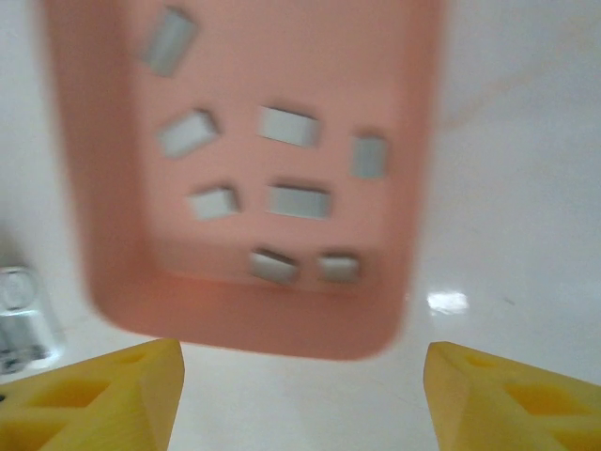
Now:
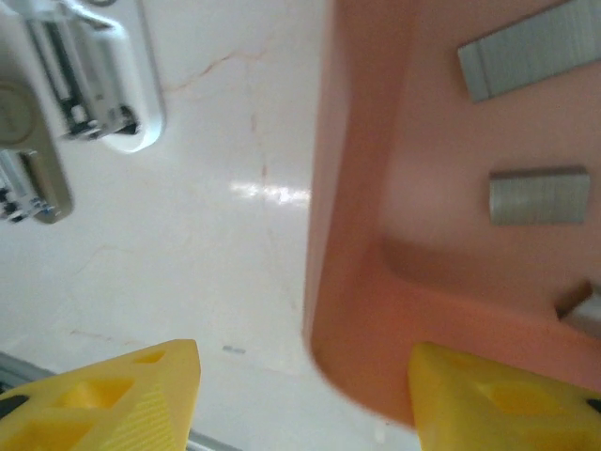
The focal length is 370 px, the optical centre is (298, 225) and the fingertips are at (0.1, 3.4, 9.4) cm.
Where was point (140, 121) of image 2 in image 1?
[49, 350]
